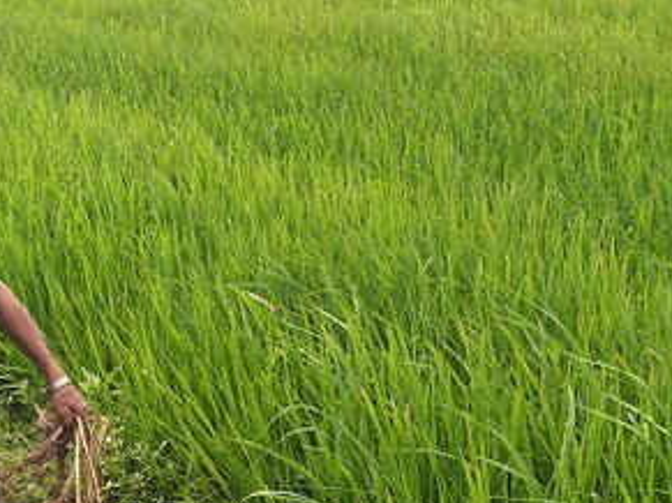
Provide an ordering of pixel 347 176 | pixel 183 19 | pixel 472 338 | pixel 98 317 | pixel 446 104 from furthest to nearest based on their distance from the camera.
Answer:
pixel 183 19 → pixel 446 104 → pixel 347 176 → pixel 98 317 → pixel 472 338

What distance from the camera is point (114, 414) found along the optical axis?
257 centimetres

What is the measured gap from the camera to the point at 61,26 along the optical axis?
20.4ft

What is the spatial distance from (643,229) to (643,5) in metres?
3.27

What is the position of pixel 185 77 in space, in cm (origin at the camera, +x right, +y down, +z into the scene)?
(-58, -67, 499)

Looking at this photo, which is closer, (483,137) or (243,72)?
(483,137)

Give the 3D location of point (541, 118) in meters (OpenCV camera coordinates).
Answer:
(0.64, -0.41, 4.09)

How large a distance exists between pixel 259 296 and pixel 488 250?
51cm

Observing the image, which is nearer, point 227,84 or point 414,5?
point 227,84

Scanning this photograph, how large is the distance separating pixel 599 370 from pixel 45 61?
376cm

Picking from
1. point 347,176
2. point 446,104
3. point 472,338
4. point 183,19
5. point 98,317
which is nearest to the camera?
point 472,338

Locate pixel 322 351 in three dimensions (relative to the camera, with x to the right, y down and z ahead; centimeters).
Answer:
(-3, 18, 233)

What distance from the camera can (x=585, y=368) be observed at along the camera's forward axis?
6.87ft

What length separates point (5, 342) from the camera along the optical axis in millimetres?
2898

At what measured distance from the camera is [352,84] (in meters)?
4.70

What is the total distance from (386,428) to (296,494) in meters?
0.18

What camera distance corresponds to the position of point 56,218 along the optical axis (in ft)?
10.5

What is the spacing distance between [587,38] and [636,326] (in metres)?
2.99

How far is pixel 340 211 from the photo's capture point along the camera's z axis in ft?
10.2

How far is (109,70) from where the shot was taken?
530 centimetres

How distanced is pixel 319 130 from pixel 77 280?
4.12ft

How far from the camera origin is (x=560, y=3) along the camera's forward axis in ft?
20.6

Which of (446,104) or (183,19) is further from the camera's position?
(183,19)
